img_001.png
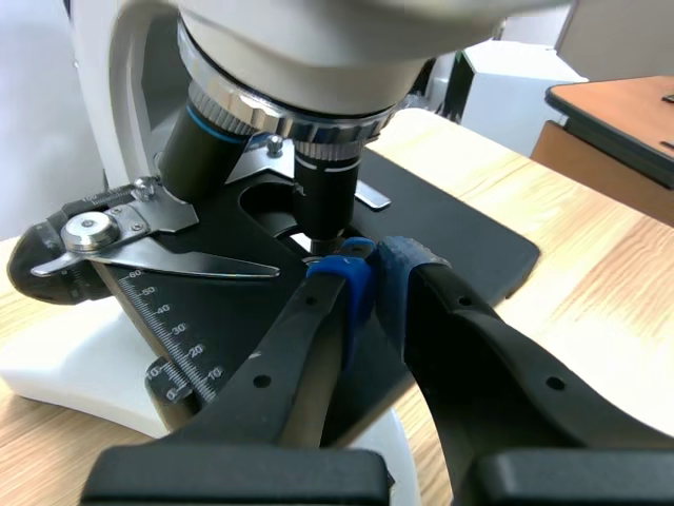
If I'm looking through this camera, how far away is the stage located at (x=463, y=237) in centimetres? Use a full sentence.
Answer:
The depth at the stage located at (x=463, y=237) is 16.7 centimeters.
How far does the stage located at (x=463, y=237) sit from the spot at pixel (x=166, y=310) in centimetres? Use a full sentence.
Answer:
From the spot at pixel (x=166, y=310) to the stage located at (x=463, y=237) it is 11.3 centimeters.
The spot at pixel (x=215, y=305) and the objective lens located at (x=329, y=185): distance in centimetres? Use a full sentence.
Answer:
Measured in 3D, the distance from the spot at pixel (x=215, y=305) to the objective lens located at (x=329, y=185) is 5.3 centimeters.
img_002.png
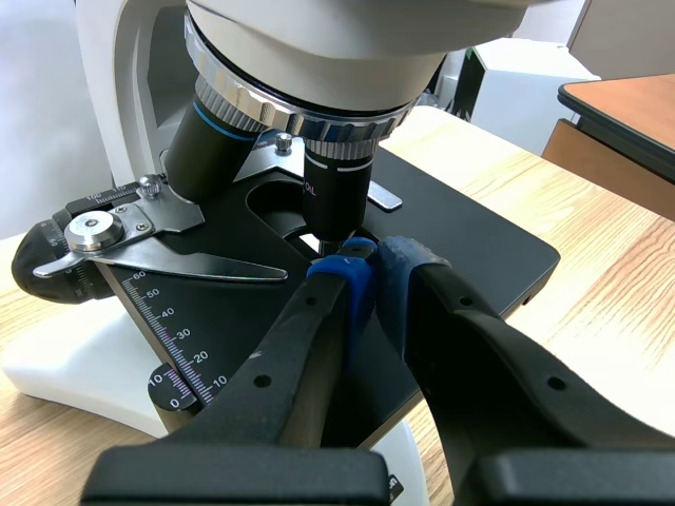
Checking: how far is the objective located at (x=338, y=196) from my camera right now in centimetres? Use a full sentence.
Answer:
The depth of the objective located at (x=338, y=196) is 13.1 centimeters.
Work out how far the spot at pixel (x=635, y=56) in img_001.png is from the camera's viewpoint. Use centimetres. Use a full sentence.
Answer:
The spot at pixel (x=635, y=56) in img_001.png lies at roughly 181.3 centimeters from the camera.
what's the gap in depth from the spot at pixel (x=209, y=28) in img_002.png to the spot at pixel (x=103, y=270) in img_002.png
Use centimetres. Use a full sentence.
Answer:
Relative to the spot at pixel (x=209, y=28) in img_002.png, the spot at pixel (x=103, y=270) in img_002.png is further back by 5.4 centimeters.
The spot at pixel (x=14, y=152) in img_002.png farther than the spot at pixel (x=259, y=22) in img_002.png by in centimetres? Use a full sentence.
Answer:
The front-to-back separation from the spot at pixel (x=259, y=22) in img_002.png back to the spot at pixel (x=14, y=152) in img_002.png is 114.1 centimeters.
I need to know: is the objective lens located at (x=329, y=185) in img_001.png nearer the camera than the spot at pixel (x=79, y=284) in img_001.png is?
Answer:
yes
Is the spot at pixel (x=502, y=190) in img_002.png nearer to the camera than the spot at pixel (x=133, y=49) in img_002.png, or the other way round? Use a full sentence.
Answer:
Of the spot at pixel (x=133, y=49) in img_002.png and the spot at pixel (x=502, y=190) in img_002.png, the lower depth value goes to the spot at pixel (x=133, y=49) in img_002.png.
